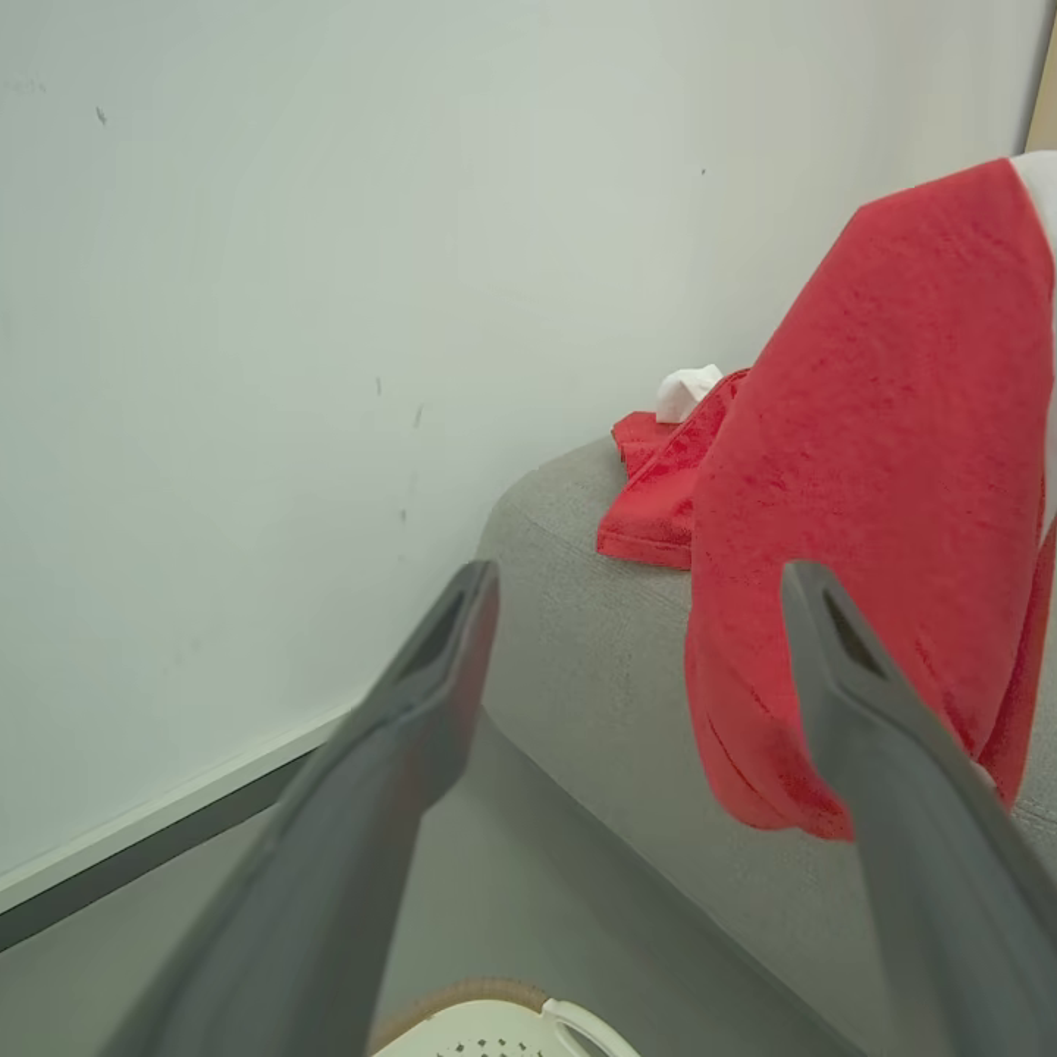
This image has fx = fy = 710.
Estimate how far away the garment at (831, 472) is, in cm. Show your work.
Real size ≈ 10.8 cm
Endpoints: (711, 447), (1054, 519)
Size in the image = √((1054 − 711)² + (519 − 447)²) = 350 px
Distance = focal length × real size ÷ size in the image = 710 × 10.8 ÷ 350 = 21.9 cm
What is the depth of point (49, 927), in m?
0.557
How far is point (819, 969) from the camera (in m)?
0.440
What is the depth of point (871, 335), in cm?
22.2
